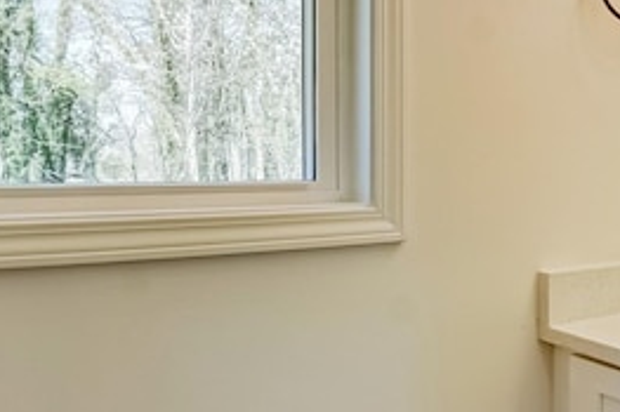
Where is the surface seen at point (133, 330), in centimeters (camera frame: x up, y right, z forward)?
(-18, -24, 108)

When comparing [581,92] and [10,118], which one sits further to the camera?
[581,92]

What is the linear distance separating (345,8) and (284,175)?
323 mm

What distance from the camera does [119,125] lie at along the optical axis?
114 cm

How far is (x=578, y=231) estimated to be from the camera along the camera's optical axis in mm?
1370

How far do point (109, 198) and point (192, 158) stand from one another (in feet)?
0.46

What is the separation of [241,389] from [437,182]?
1.57 feet

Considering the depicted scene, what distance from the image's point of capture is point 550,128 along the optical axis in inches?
52.1

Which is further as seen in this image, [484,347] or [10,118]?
[484,347]

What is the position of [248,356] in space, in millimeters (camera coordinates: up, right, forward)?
(-234, -86, 1139)

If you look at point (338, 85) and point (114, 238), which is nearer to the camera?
point (114, 238)

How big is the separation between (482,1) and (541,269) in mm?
544

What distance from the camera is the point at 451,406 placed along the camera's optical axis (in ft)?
4.21

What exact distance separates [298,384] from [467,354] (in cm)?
33

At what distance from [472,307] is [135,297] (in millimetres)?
594

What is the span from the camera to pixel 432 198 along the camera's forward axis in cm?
124

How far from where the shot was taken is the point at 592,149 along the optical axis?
4.49 ft

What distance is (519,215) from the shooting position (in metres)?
1.31

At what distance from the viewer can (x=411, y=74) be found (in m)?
1.21

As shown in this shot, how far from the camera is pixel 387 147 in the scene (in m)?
1.19

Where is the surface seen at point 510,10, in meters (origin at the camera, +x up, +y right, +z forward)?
(0.38, 0.39, 1.27)
